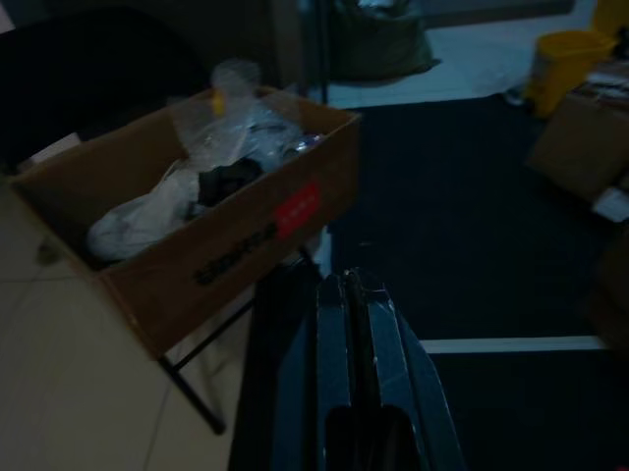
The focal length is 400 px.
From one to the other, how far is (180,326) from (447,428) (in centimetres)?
52.9

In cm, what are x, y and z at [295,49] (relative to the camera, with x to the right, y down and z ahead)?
(-4.7, -39.7, 86.3)

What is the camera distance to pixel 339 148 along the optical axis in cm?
63.1

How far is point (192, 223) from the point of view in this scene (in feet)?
1.556

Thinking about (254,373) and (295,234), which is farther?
(254,373)

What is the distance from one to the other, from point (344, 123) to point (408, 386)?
2.062 ft

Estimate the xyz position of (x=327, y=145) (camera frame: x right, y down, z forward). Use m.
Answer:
(0.015, -0.133, 0.603)

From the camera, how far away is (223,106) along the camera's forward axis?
0.726 metres

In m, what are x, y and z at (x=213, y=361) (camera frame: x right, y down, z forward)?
(-0.247, 0.303, 0.959)

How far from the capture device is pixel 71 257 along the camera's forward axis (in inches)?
18.56

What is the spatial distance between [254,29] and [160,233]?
0.479 m

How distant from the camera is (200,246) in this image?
19.68 inches

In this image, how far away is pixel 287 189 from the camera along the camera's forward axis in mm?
577

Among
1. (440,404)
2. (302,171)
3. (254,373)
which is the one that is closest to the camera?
(440,404)

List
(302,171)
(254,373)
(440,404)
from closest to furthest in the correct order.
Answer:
1. (440,404)
2. (302,171)
3. (254,373)

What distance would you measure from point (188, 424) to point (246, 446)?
0.474 ft

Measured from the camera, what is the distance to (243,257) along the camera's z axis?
0.573 m

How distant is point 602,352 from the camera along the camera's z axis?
0.881 metres

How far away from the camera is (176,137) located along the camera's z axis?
734 millimetres

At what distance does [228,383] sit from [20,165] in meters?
0.595

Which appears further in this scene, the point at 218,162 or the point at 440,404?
the point at 218,162

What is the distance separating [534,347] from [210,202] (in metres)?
0.781
